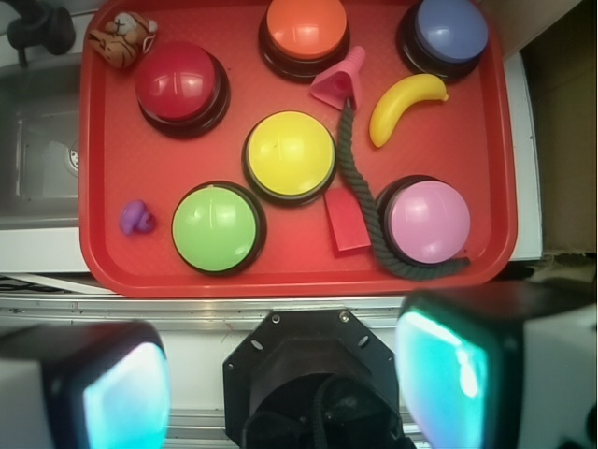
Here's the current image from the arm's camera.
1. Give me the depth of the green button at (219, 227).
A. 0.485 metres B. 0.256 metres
B
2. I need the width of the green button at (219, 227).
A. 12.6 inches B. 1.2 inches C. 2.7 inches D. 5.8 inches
C
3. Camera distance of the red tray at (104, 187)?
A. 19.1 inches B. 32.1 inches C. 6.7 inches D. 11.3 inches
D
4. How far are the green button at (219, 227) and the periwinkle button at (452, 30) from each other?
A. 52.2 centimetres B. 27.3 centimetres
B
